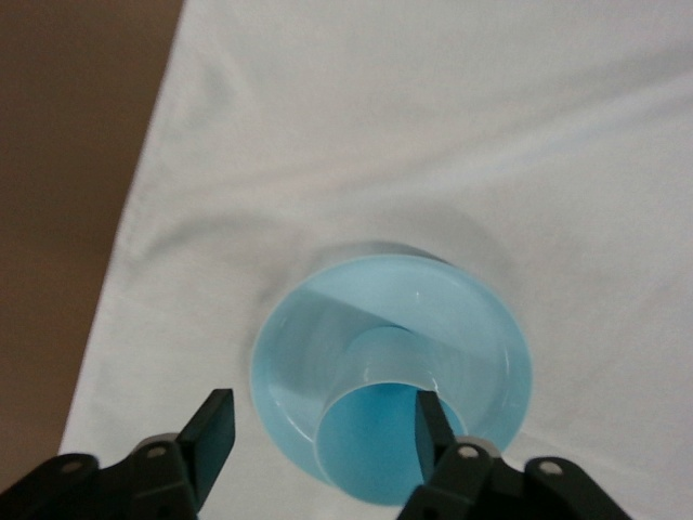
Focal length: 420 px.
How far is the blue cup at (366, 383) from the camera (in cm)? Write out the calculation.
Physical size ≈ 18.6 cm
Opposite edges: (271, 436), (506, 308)
Size in the image = √((506 - 271)² + (436 - 308)²) = 268 px
Depth = focal length · physical size / size in the image = 420 · 18.6 / 268 = 29.1 cm
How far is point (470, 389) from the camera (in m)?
0.285
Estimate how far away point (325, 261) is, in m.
0.268
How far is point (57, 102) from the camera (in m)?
0.249
